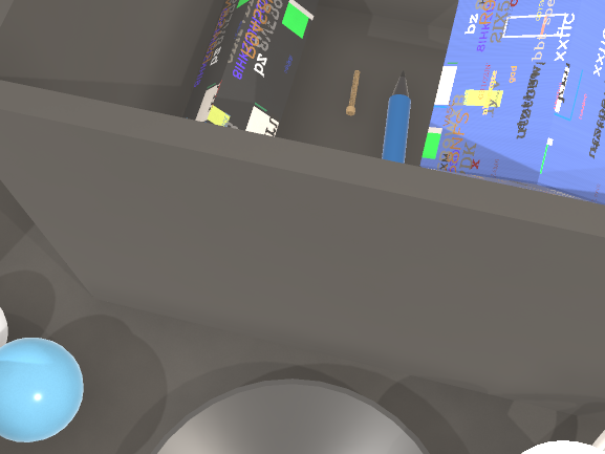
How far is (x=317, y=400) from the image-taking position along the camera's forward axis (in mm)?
452

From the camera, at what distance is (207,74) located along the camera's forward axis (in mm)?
517

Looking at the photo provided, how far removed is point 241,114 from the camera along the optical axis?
0.500m

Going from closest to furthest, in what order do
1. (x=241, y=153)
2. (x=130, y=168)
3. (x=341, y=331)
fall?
(x=241, y=153) < (x=130, y=168) < (x=341, y=331)

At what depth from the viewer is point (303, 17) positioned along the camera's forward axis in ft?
1.791

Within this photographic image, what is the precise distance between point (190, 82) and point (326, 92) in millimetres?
93

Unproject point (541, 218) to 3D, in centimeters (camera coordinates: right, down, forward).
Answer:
(8.0, -0.3, 27.4)

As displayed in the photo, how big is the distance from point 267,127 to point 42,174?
19.0 cm

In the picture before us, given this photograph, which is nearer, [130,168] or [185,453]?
[130,168]

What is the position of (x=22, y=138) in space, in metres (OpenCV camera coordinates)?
(-0.109, -0.034, 0.320)

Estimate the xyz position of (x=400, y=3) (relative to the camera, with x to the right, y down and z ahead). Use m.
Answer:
(0.067, -0.154, 0.566)

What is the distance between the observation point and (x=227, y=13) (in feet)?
1.777

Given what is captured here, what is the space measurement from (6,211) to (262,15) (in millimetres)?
208

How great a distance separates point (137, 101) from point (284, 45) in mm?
111

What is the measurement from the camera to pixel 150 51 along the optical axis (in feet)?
1.560

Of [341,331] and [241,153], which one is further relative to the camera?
[341,331]

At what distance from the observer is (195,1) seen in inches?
21.00

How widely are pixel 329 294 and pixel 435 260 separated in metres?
0.079

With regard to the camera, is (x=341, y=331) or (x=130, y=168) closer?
(x=130, y=168)

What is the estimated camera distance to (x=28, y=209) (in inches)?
15.36

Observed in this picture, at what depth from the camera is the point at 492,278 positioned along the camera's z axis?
0.323 m

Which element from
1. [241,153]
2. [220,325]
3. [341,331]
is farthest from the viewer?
[220,325]

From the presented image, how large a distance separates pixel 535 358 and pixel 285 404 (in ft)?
0.458
